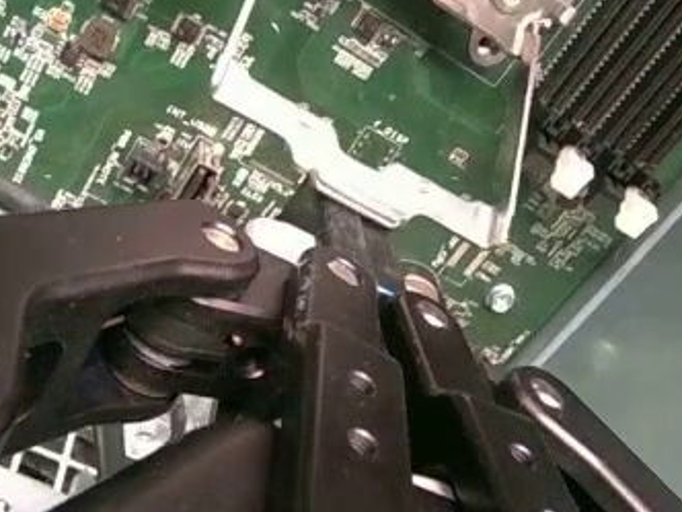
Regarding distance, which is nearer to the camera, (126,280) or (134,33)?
(126,280)

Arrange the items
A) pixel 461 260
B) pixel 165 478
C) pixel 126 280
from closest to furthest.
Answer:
pixel 165 478 < pixel 126 280 < pixel 461 260

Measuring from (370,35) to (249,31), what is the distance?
28 mm

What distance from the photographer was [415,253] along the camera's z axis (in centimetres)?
21.9

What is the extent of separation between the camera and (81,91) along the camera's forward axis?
188 millimetres

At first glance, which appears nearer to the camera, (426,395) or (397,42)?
(426,395)

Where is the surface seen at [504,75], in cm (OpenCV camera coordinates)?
(3.9, -4.3, 19.7)

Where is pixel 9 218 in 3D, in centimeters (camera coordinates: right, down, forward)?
(-3.9, -0.4, 9.2)

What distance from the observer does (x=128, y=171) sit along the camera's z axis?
199mm

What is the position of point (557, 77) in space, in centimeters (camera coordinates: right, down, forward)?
(5.0, -4.2, 19.5)

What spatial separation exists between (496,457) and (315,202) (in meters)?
0.07

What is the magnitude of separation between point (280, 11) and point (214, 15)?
15 millimetres

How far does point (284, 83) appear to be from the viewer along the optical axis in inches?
7.57

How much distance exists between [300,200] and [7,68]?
8.1cm

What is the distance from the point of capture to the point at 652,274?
0.21m

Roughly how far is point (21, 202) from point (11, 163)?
1.6cm

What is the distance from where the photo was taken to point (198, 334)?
0.11 meters

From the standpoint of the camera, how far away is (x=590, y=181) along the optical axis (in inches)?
7.75

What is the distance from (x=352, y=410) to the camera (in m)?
0.09

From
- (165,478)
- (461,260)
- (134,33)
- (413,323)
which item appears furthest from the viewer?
(461,260)

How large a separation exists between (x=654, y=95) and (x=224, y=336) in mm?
134

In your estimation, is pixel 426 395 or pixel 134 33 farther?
pixel 134 33

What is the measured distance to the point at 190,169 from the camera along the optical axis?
0.19m
